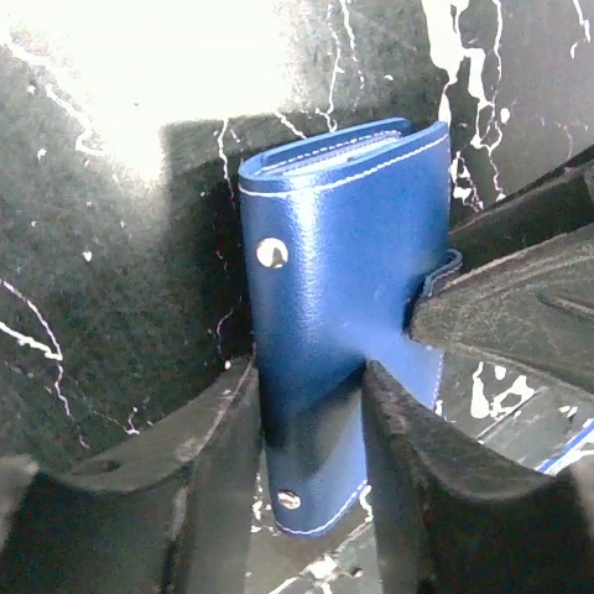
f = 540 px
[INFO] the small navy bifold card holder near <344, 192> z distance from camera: 11.4 cm
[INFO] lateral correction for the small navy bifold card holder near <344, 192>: right by 0.8 cm
